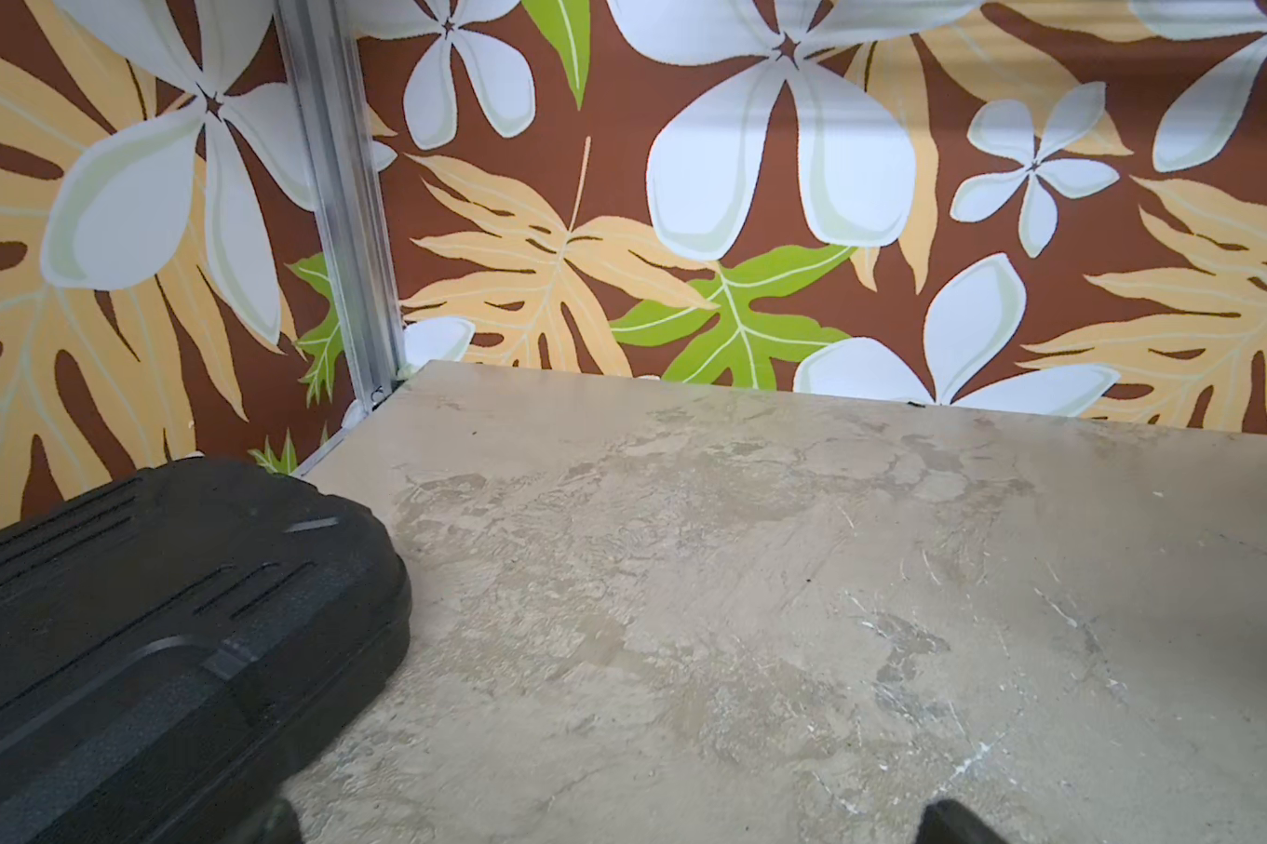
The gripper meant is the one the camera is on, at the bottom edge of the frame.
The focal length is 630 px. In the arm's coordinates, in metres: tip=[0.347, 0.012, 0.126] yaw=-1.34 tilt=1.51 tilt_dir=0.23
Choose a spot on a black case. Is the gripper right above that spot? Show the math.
Black case: pixel (39, 705)
Going straight down, the gripper lands: below the image
Offset right in the image ≈ -0.157 m
Offset up in the image ≈ 0.065 m
Image right, in the arm's axes = (cos(yaw), sin(yaw)) = (cos(-1.34), sin(-1.34)) = (0.229, -0.973)
Image up, in the arm's axes = (-sin(yaw), cos(yaw)) = (0.973, 0.229)
Move = offset right × image right + offset up × image up = -0.157 × (0.229, -0.973) + 0.065 × (0.973, 0.229) = (0.027, 0.168) m
Target = tip + move = (0.347, 0.012) + (0.027, 0.168) = (0.374, 0.180) m
Distance to move = √(0.027² + 0.168²) = 0.170 m
Lined up (within 0.02 m)? 0.170 ≥ 0.02, so no
